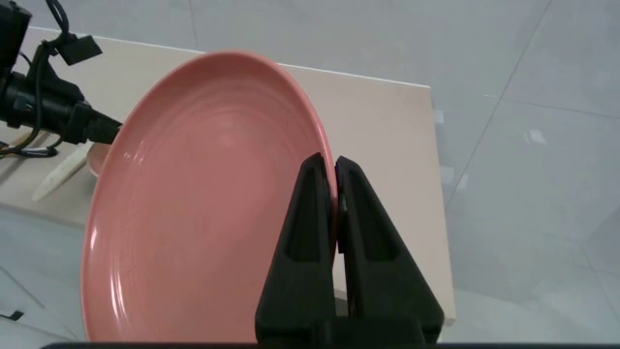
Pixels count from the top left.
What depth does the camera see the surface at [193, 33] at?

It's about 86.0 centimetres away.

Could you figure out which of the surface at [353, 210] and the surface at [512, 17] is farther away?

It would be the surface at [512, 17].

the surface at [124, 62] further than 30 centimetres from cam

Yes.

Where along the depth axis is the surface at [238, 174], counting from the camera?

Estimated at 16.0 centimetres.

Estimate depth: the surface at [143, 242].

Maybe 18.1 centimetres.

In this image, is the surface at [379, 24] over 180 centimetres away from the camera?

No.

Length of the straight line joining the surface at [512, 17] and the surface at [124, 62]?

Roughly 90.4 centimetres in a straight line.

